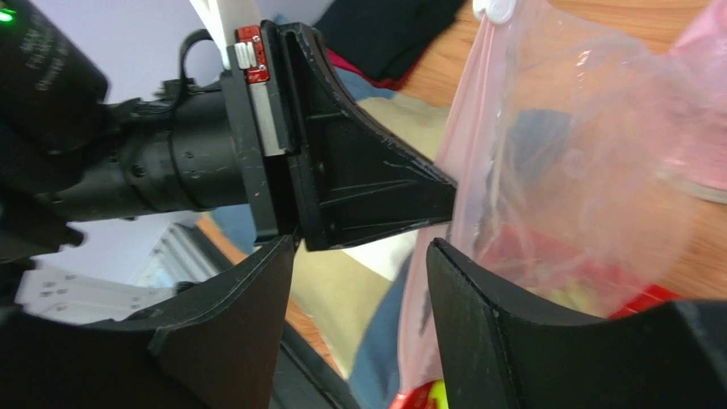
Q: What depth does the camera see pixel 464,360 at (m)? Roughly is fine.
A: 0.09 m, roughly.
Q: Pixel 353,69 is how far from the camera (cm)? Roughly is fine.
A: 70 cm or so.
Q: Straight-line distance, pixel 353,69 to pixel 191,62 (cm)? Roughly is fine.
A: Best guess: 33 cm.
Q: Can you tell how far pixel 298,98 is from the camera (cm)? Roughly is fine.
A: Maybe 15 cm.
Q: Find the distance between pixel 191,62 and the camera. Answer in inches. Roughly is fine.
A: Looks like 29 in.
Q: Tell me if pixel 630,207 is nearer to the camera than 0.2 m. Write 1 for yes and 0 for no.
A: 0
